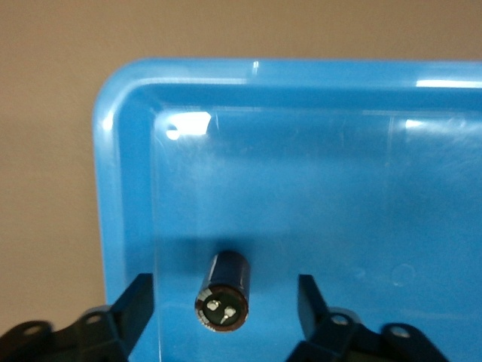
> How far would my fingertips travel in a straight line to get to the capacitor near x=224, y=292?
0.014 m
